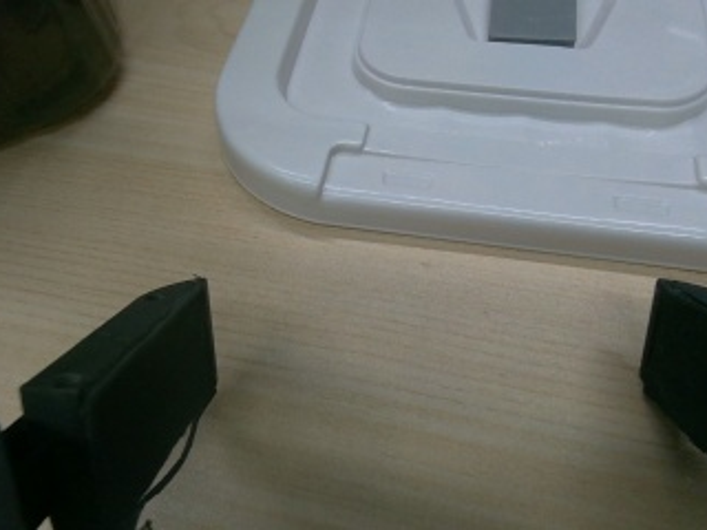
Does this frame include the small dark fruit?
No

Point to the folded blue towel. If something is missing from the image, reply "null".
null

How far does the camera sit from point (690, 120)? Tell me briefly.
Estimated at 119 mm.

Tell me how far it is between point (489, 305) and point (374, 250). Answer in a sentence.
My estimate is 31 mm.

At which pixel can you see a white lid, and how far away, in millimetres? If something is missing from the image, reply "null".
(535, 133), 124 mm

